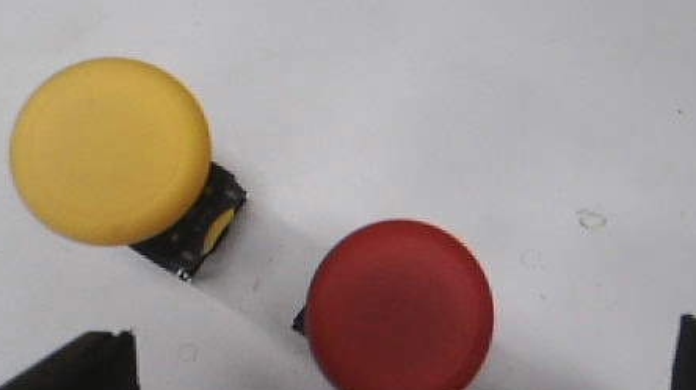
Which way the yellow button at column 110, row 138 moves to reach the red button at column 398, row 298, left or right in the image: right.
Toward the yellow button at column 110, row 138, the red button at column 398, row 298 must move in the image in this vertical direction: up.
